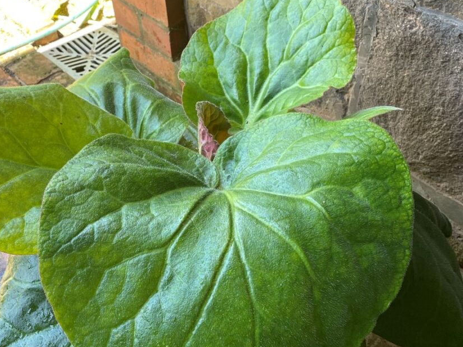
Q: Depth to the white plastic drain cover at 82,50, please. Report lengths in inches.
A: 102.9
